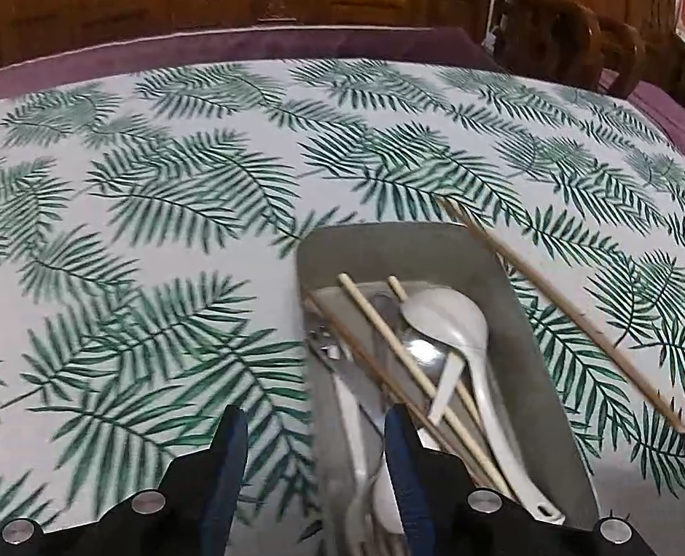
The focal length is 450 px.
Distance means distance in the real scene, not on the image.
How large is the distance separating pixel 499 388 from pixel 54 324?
299 mm

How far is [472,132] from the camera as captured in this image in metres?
0.481

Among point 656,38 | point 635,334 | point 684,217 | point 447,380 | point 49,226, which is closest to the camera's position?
point 447,380

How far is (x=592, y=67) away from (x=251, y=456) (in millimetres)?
872

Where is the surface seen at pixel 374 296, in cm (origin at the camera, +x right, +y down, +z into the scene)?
(2.1, 1.2, 29.8)

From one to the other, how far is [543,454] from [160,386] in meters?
0.220

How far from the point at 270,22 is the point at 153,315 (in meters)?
1.074

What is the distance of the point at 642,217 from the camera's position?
416 millimetres

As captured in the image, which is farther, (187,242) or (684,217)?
(684,217)

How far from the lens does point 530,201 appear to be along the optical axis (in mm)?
399

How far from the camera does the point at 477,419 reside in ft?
0.792

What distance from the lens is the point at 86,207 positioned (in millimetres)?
344

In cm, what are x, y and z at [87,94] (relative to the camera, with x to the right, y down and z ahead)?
(-34.4, -25.9, 50.7)

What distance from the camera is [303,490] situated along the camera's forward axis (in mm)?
211

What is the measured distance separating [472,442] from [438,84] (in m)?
0.504

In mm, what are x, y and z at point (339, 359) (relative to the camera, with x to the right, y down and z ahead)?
(-1, 47, 257)

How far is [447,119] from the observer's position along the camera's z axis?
0.494 metres

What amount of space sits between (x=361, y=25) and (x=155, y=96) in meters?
0.804

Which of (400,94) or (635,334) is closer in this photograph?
(635,334)

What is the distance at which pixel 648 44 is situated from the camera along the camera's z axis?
1161mm

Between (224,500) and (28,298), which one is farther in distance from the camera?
(28,298)

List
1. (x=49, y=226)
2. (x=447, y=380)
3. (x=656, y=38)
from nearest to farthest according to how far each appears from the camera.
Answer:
1. (x=447, y=380)
2. (x=49, y=226)
3. (x=656, y=38)

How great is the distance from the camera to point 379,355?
266mm
